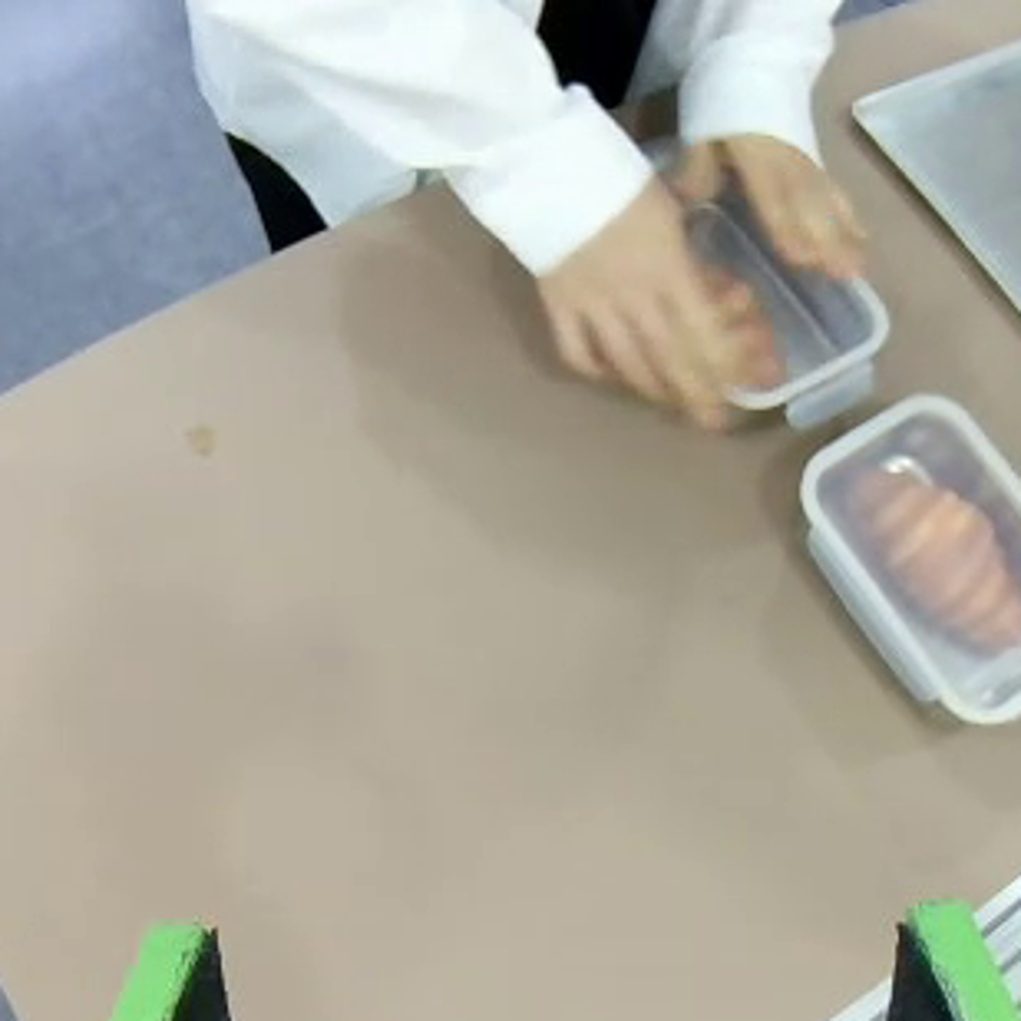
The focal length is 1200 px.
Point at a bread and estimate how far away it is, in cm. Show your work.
Position in the image: (940, 546)
Edges: (906, 594), (983, 516)
Span in pixels = √((983 - 906)² + (594 - 516)²) = 110 px
True span ≈ 6.8 cm
Distance from the camera = focal length × true span / span in pixels = 1200 × 6.8 / 110 = 74.2 cm
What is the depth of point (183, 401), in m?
0.723
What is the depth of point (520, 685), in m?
0.690
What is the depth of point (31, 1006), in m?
0.609
